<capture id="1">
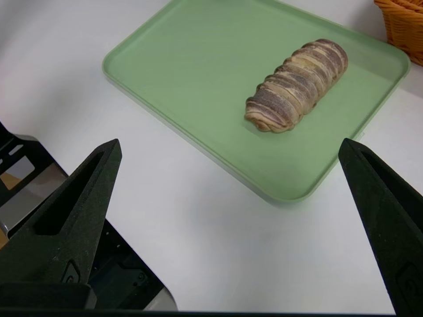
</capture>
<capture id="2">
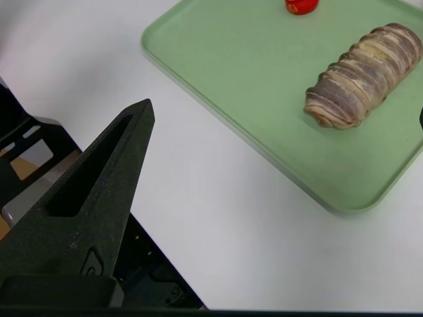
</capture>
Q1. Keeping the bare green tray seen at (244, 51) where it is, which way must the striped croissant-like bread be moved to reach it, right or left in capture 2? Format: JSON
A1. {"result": "left"}

